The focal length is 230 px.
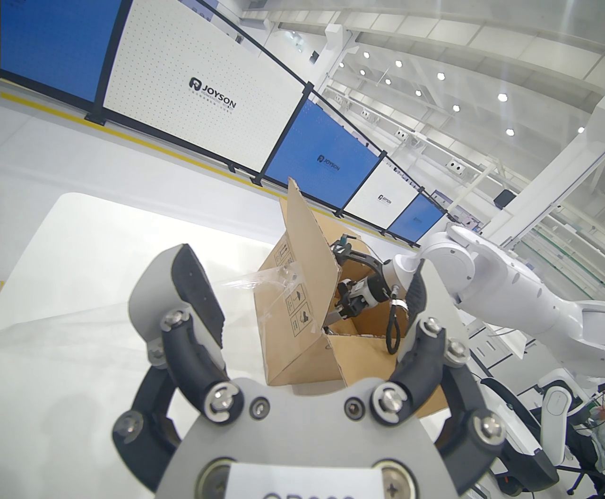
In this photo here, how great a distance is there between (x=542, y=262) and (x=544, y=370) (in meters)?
4.370

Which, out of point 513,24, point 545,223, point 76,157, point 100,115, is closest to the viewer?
point 76,157

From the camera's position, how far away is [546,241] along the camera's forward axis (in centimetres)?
476.2

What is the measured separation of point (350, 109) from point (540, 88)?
170.59 inches

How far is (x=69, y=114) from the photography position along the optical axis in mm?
1526

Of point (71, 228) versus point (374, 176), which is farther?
point (374, 176)

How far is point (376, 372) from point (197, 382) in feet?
0.934

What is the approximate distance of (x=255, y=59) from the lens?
178.7 centimetres

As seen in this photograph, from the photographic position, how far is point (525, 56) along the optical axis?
12.377ft

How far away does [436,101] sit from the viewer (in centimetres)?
587.7

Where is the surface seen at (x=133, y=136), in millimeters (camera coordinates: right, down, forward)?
(-1457, -943, 1802)

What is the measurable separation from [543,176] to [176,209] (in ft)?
20.724

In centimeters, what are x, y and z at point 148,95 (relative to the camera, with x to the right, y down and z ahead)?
(-126.7, -122.3, 170.0)

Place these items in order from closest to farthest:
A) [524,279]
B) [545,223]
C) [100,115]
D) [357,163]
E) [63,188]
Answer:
[524,279]
[63,188]
[100,115]
[357,163]
[545,223]

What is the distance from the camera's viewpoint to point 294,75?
6.494 ft

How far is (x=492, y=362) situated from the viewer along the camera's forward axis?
222.0cm

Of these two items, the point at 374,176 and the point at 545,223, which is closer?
the point at 374,176

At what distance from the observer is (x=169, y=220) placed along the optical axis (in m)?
0.515

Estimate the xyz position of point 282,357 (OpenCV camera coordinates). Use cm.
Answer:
(-3.9, 16.8, 35.0)

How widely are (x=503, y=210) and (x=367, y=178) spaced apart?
3.452 metres

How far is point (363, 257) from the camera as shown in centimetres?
40.2

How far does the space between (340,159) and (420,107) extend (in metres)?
5.300

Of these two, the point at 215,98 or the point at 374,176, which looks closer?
the point at 215,98
